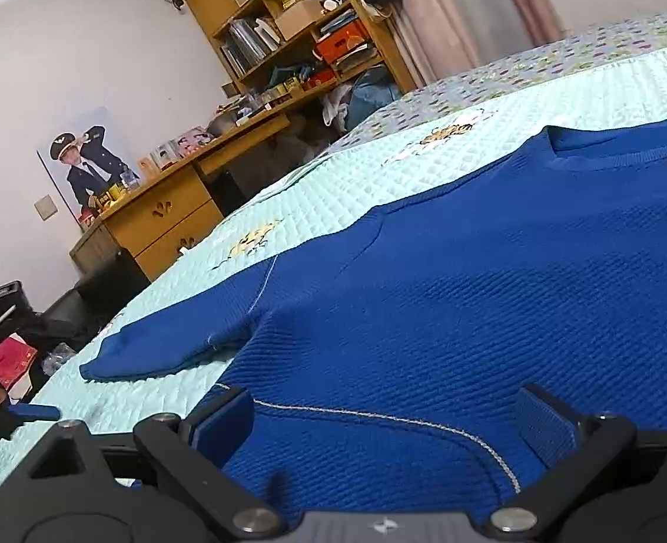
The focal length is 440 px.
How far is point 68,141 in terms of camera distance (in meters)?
1.730

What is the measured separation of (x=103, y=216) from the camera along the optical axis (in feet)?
4.362

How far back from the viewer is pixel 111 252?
141.4cm

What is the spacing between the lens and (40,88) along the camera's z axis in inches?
64.30

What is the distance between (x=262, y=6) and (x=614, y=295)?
2.656 metres

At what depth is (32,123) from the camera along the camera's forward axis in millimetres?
1603

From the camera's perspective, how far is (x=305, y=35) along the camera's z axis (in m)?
2.152

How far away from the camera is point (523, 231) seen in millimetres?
231

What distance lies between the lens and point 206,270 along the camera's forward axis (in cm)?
65.1

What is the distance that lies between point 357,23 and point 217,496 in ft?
7.550

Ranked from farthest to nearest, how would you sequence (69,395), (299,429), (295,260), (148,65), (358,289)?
(148,65), (69,395), (295,260), (358,289), (299,429)

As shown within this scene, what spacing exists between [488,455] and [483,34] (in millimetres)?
2269

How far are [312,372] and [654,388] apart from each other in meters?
0.165

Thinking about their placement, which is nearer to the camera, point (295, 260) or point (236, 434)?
point (236, 434)

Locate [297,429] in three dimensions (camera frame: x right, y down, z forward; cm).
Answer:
(-1.7, 7.1, 19.0)

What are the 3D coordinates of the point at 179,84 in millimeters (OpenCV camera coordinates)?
(-894, -1054, 2232)

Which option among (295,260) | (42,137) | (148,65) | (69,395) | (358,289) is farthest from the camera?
(148,65)

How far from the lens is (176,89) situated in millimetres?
2217

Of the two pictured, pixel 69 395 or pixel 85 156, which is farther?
pixel 85 156

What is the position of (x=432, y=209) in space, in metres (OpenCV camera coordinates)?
(0.077, -0.049, 0.337)

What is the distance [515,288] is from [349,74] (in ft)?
7.235

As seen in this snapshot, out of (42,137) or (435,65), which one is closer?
(42,137)

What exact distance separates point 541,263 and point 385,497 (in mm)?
132
